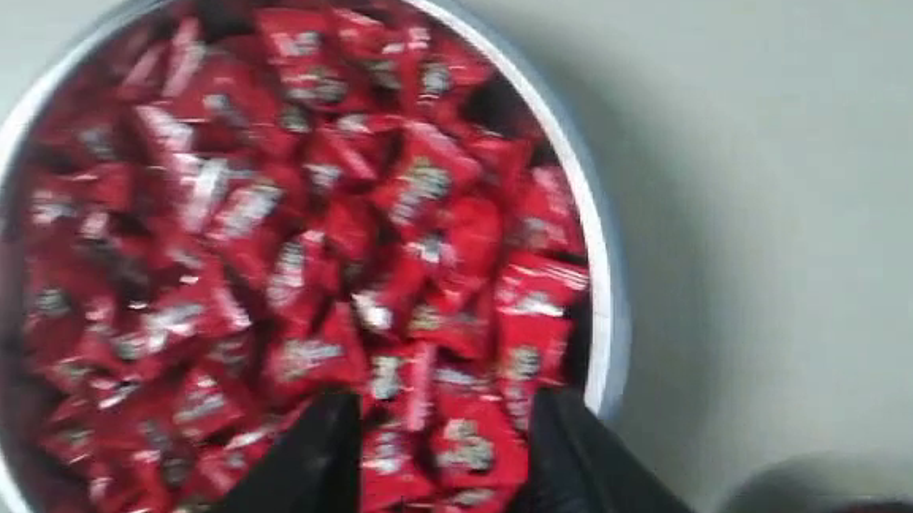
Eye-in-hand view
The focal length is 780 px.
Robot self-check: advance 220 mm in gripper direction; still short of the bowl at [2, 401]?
No.

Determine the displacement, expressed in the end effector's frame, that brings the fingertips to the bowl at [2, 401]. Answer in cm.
15.3 cm to the left, then 7.8 cm down, then 13.7 cm forward.

